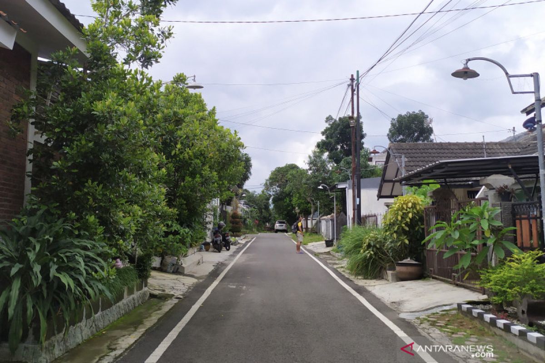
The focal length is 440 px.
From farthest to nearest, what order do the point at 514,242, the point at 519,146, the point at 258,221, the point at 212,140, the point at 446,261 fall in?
the point at 258,221
the point at 519,146
the point at 212,140
the point at 446,261
the point at 514,242

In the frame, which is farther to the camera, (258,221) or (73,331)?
(258,221)

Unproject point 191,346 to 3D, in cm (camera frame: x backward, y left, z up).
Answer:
(-607, 111, -227)

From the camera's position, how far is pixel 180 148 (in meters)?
12.3

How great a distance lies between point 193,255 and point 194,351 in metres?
10.9

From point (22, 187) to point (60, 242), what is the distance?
225 cm

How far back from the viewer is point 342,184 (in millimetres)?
32688

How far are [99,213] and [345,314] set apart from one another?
184 inches

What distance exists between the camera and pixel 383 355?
221 inches

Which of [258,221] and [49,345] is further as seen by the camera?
[258,221]

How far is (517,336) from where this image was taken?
5.71 meters

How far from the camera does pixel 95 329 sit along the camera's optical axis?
6.70 metres

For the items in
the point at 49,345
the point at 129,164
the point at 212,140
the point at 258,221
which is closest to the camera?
the point at 49,345

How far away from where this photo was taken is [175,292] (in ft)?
35.4

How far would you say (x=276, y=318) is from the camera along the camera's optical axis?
7867mm

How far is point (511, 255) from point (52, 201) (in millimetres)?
7584

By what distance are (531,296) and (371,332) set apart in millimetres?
2332

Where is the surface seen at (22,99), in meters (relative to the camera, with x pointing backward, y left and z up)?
(-6.85, 3.86, 1.27)

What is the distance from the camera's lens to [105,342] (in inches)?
249

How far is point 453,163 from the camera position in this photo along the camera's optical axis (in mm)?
9195

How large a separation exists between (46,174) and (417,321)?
6490 millimetres

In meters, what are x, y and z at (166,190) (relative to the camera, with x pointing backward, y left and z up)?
(-12.62, 3.01, -0.25)

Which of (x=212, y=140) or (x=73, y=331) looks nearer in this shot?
(x=73, y=331)
